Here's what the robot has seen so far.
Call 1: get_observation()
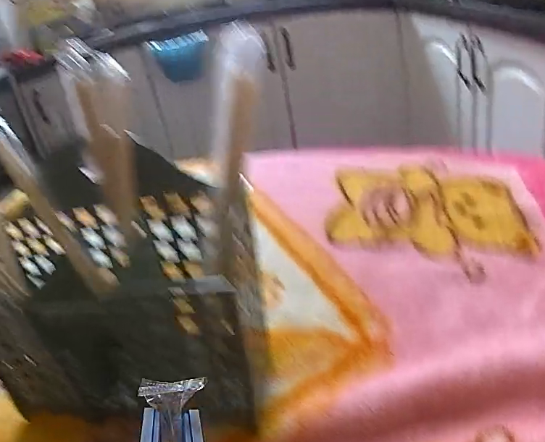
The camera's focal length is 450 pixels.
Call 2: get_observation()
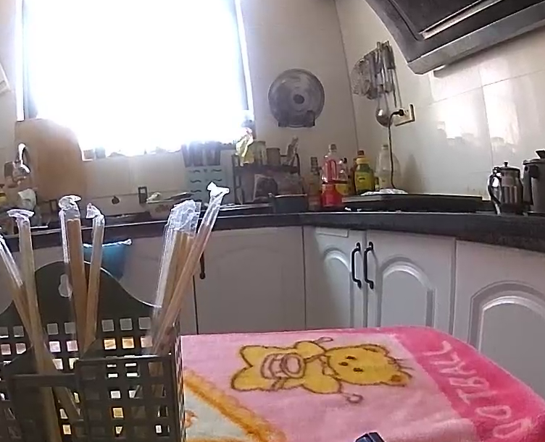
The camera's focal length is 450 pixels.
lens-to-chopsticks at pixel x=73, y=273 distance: 30.3 cm
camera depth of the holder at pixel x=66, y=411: 24.0 cm
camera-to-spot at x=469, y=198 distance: 130.7 cm
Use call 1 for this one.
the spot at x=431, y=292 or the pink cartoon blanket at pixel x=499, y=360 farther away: The spot at x=431, y=292
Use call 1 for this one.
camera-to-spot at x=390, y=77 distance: 140.1 cm
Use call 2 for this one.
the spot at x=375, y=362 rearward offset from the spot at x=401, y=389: 8.4 cm
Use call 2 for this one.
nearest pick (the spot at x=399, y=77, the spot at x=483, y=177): The spot at x=483, y=177
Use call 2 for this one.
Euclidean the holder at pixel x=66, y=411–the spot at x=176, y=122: 201.1 cm
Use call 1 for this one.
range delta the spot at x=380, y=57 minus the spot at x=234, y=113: 114.7 cm
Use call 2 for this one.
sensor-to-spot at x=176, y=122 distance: 212.7 cm
